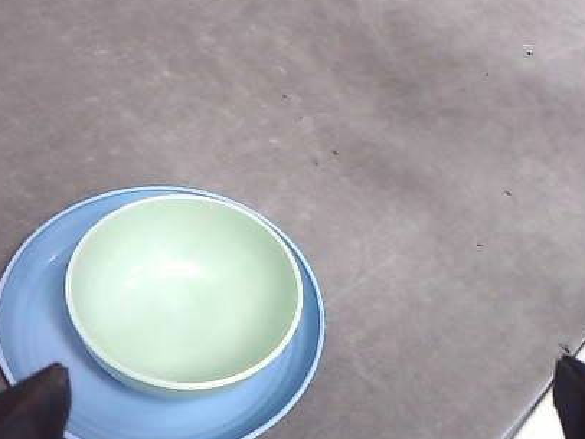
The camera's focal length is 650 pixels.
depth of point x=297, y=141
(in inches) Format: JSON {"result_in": 22.8}
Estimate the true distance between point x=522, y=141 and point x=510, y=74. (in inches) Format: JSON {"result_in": 4.6}
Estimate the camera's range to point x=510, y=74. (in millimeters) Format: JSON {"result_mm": 733}
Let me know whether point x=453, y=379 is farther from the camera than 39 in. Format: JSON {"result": false}
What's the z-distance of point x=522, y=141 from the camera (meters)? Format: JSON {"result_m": 0.653}
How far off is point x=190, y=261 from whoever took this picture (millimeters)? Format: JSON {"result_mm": 457}
